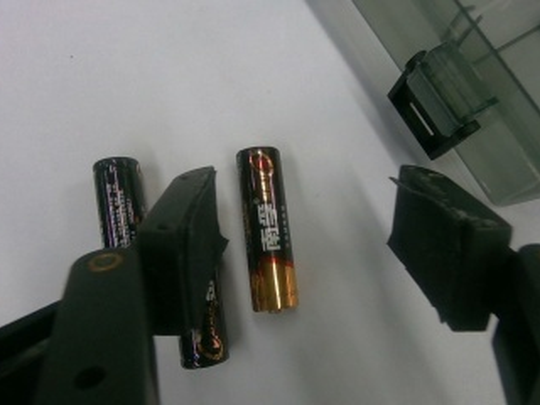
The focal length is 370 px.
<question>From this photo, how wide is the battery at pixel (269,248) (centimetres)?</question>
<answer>1.3 centimetres</answer>
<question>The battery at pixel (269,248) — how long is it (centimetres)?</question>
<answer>5.1 centimetres</answer>
